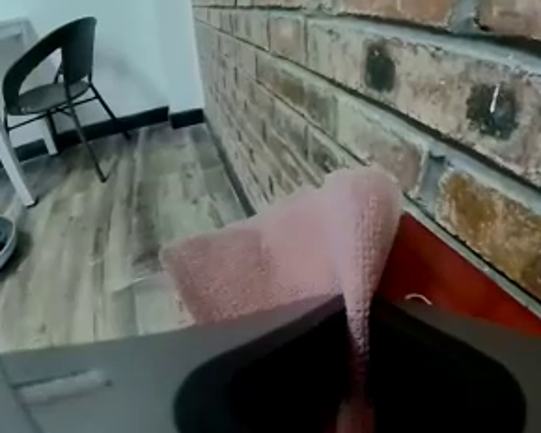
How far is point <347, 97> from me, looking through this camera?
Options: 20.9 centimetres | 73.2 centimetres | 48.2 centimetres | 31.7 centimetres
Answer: 20.9 centimetres
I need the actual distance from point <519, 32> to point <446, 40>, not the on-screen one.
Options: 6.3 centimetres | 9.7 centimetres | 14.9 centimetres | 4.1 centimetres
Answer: 4.1 centimetres
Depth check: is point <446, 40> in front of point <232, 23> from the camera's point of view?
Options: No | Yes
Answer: Yes
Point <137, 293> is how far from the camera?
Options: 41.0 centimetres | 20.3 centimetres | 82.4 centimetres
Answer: 82.4 centimetres
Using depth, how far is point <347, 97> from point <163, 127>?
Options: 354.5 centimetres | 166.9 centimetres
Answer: 166.9 centimetres
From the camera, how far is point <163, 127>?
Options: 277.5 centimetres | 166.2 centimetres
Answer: 166.2 centimetres
